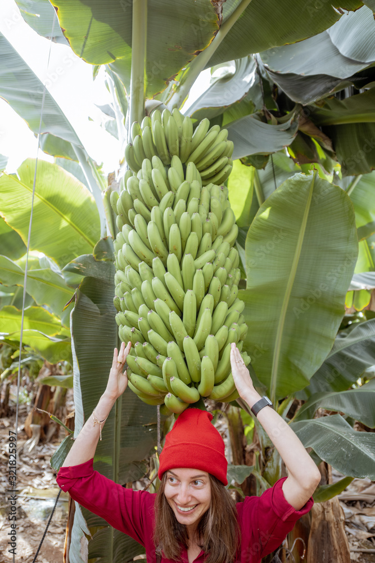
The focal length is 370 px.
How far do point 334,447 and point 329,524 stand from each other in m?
1.31

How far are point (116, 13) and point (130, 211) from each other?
2.97ft

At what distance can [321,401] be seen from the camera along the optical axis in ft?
6.81

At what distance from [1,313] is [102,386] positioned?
1.82 meters

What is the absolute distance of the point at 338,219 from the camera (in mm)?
1715

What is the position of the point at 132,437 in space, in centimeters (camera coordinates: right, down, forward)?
(-26, 74, 178)

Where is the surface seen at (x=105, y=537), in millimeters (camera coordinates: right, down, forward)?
(-357, 1123, 1634)

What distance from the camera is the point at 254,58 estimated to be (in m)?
2.53

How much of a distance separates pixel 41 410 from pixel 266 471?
1165mm

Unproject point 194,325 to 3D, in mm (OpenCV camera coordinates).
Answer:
(20, 119, 1016)

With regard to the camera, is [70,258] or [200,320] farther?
[70,258]

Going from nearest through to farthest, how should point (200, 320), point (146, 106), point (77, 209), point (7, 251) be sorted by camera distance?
point (200, 320) < point (146, 106) < point (77, 209) < point (7, 251)

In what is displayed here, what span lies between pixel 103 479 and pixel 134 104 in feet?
4.77

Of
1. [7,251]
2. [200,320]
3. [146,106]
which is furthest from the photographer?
[7,251]

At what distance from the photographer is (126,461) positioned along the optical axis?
1.76 m

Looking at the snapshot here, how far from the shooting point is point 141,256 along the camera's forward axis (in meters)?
1.14

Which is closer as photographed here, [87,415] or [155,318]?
[155,318]

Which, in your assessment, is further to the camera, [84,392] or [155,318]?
[84,392]

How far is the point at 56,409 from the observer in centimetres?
577

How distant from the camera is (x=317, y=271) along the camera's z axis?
180cm

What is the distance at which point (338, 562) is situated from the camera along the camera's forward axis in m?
2.30

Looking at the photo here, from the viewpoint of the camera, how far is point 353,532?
3250mm

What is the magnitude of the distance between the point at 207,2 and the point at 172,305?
1147 mm
